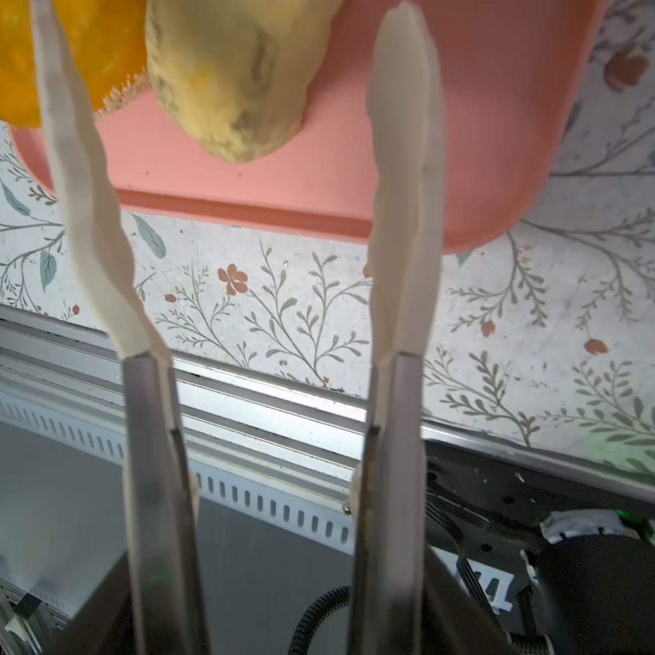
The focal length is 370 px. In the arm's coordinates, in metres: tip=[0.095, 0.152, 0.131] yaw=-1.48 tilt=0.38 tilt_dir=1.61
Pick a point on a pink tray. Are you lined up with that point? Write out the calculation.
Pink tray: pixel (511, 46)
Where the gripper would land: (360, 320)
Gap right in the image ≈ 0.044 m
Gap up in the image ≈ 0.111 m
Image right, in the arm's axes = (cos(yaw), sin(yaw)) = (cos(-1.48), sin(-1.48)) = (0.091, -0.996)
Image up, in the arm's axes = (-sin(yaw), cos(yaw)) = (0.996, 0.091)
Move = gap right · image right + gap up · image up = 0.044 · (0.091, -0.996) + 0.111 · (0.996, 0.091) = (0.115, -0.034) m
New position = tip + move = (0.095, 0.152) + (0.115, -0.034) = (0.210, 0.118) m
Length of the move = √(0.115² + (-0.034)²) = 0.120 m
Lined up (within 0.02 m)? 0.120 ≥ 0.02, so no
